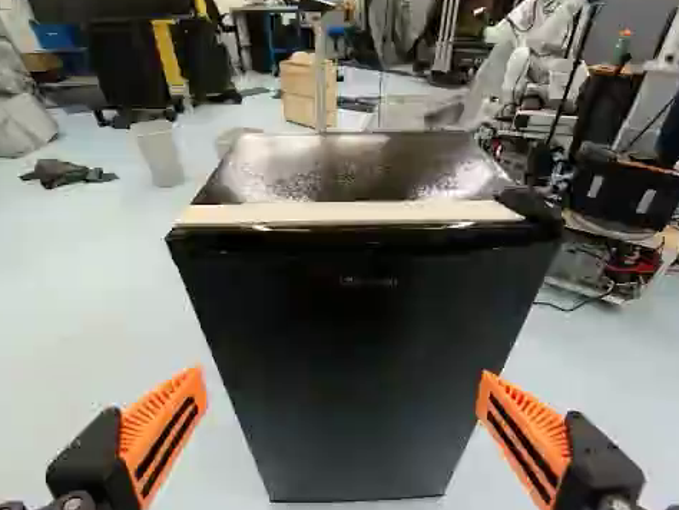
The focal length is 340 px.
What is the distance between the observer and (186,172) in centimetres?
294.1

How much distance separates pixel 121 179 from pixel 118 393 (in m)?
2.25

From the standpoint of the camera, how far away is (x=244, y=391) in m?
0.56

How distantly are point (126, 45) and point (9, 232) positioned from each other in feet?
8.89

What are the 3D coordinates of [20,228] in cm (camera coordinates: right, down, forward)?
(-201.4, -15.9, 221.3)

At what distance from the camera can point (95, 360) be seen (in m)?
1.27

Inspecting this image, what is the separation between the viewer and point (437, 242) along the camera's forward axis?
0.42m

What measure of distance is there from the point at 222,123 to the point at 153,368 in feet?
12.01

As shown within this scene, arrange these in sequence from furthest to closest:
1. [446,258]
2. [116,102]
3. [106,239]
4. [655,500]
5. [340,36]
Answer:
[340,36], [116,102], [106,239], [655,500], [446,258]

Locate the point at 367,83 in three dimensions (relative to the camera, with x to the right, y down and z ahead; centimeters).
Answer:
(46.3, -274.2, 599.6)

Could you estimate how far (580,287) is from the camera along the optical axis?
4.690 feet

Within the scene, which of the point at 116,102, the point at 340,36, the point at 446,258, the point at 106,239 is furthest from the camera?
the point at 340,36

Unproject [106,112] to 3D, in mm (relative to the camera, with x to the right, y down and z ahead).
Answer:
(-3071, -1850, 4839)

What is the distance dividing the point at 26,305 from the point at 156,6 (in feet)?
10.50

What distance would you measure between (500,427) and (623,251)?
4.933 feet

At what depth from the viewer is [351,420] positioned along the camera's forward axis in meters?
0.62

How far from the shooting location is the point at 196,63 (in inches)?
191.91

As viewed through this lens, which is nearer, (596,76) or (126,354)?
(126,354)

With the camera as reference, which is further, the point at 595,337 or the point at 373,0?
the point at 373,0

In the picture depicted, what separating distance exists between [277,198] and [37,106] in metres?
4.86

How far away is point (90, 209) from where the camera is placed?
7.951 feet

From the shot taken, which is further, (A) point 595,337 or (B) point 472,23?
(B) point 472,23

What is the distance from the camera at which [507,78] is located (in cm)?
228.1
